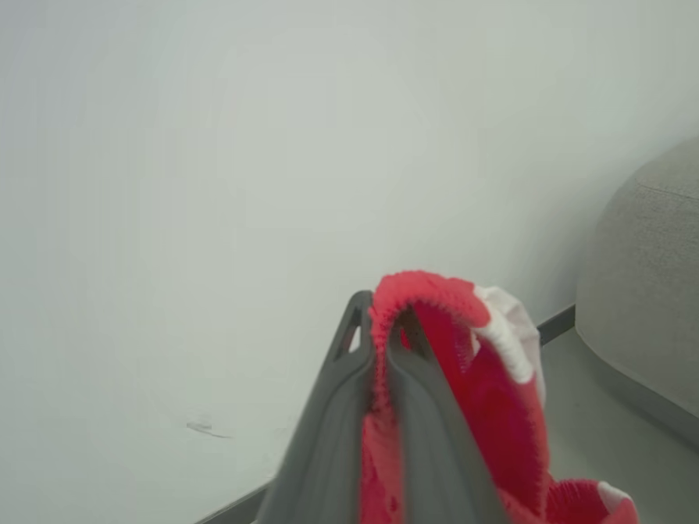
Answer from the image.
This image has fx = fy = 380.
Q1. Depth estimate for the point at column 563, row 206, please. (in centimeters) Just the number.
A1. 52.4

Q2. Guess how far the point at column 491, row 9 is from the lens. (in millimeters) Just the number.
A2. 363

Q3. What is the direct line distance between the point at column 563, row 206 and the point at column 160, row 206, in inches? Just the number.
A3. 19.9

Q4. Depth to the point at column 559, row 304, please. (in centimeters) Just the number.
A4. 62.4

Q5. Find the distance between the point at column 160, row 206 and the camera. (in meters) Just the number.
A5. 0.328

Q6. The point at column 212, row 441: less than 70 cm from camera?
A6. Yes.

